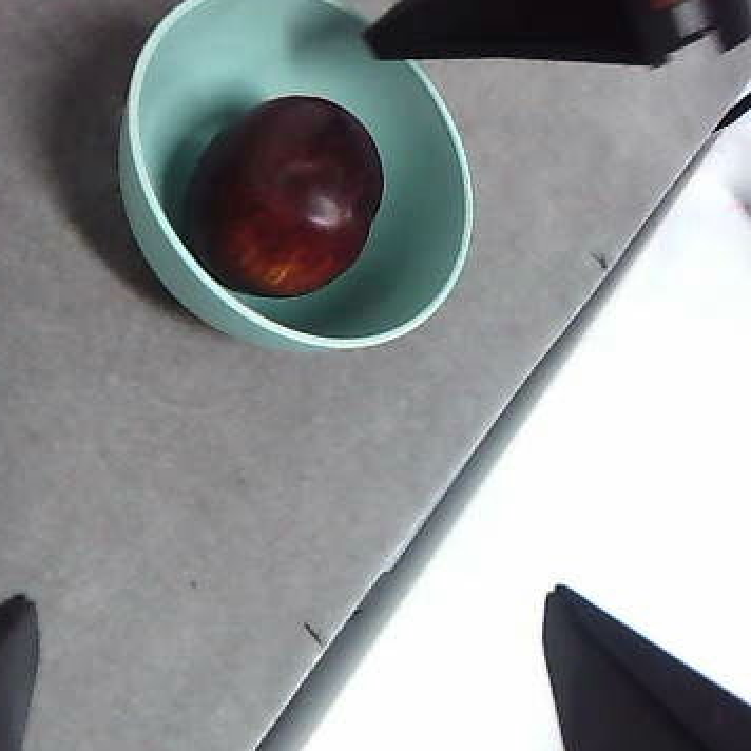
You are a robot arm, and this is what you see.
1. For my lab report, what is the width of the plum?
Approx. 5.9cm
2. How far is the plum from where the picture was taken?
Approx. 28.9cm
